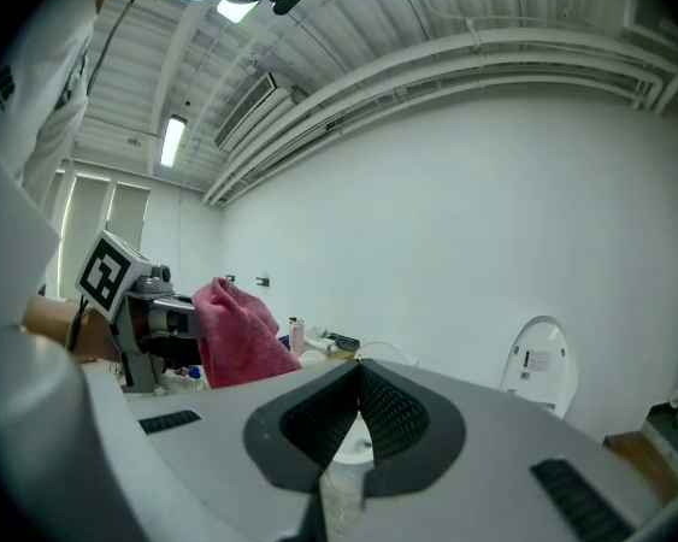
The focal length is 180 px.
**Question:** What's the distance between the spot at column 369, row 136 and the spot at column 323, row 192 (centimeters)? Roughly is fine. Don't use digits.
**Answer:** sixty-five centimetres

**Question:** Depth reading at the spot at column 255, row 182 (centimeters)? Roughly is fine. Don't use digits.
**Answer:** two hundred forty-nine centimetres

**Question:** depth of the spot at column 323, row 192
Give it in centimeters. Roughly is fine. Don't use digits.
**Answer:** one hundred sixty-five centimetres

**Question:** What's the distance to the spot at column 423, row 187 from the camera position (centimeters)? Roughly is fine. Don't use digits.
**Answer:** one hundred six centimetres

